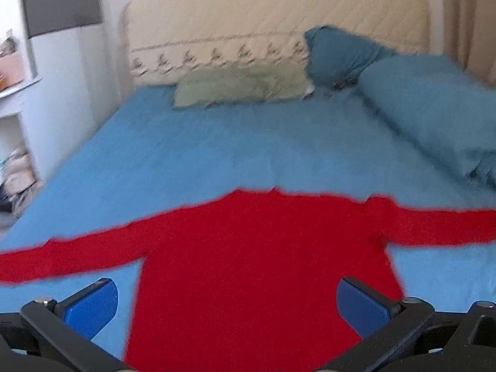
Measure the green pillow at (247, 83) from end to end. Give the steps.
Actual size ≈ 61.3 cm
Edges: (175, 89), (308, 79)
Size in pixels = √((308 − 175)² + (89 − 79)²) = 133 px
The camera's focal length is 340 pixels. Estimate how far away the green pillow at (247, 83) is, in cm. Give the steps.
Distance from the camera = focal length × actual size ÷ size in pixels = 340 × 61.3 ÷ 133 = 156.7 cm
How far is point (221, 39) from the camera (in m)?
1.679
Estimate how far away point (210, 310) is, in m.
0.503
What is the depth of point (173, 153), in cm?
104.0
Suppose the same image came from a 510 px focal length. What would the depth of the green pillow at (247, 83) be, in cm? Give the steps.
Distance from the camera = focal length × actual size ÷ size in pixels = 510 × 61.3 ÷ 133 = 235.1 cm
